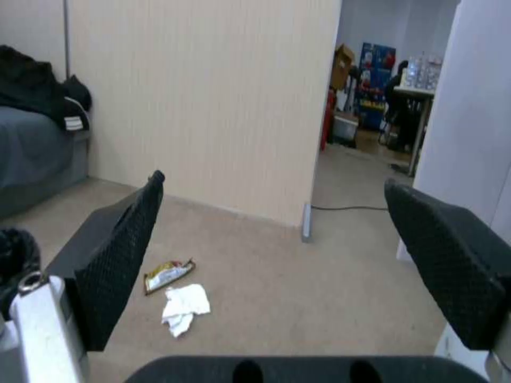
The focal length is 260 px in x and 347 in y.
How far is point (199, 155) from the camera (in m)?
1.366
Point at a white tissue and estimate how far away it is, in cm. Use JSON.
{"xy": [187, 301], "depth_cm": 79.4}
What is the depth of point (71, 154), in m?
1.264
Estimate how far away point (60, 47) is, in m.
1.301
